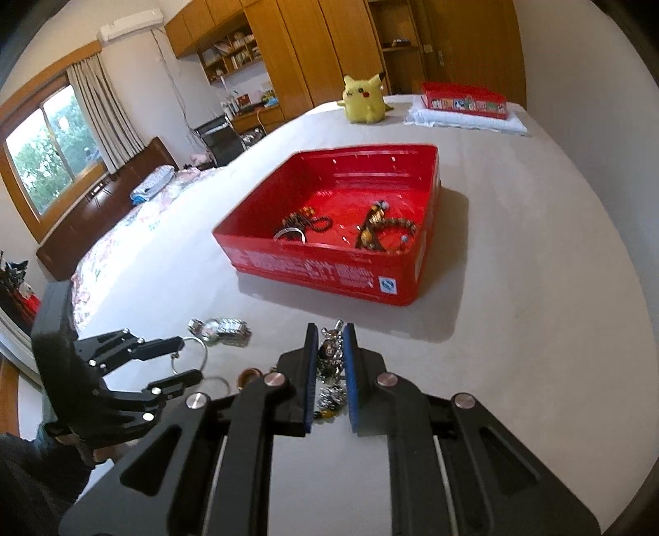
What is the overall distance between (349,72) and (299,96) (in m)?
0.566

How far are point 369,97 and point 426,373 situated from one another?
0.701m

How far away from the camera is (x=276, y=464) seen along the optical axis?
0.157 metres

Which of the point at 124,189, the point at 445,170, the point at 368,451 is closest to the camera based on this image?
the point at 368,451

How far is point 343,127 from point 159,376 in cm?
75.8

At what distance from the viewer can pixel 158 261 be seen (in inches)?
17.15

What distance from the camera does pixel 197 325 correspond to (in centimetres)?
27.1

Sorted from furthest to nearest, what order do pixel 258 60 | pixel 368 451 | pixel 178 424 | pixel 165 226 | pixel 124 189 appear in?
pixel 258 60, pixel 124 189, pixel 165 226, pixel 368 451, pixel 178 424

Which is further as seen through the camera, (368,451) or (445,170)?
(445,170)

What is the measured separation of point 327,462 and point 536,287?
0.254 m

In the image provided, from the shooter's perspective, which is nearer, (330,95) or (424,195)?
(424,195)

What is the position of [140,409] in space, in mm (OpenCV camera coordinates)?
(-154, 112, 138)

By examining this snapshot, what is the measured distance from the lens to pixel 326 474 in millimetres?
146

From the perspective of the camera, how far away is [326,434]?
6.69 inches

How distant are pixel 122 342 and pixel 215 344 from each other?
0.111m

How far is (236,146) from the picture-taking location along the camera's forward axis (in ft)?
7.232

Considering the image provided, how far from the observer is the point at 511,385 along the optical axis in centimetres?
15.1

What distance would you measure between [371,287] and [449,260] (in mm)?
97

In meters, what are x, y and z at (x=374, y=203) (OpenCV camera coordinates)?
(0.064, -0.099, 0.359)

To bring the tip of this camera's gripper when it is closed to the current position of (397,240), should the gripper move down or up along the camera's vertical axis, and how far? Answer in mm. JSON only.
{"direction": "up", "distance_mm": 72}

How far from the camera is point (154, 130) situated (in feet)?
6.521

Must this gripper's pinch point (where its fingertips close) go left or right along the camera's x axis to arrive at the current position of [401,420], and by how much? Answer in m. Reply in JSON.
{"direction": "right", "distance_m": 0.019}

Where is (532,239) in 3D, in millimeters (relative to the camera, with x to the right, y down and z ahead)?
(249, -39, 238)

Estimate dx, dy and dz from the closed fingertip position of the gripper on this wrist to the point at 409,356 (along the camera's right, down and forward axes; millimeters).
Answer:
(65, 35, 69)

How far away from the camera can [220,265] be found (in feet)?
1.170

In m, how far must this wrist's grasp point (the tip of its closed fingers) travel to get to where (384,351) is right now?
0.096

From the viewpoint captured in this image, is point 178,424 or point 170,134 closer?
point 178,424
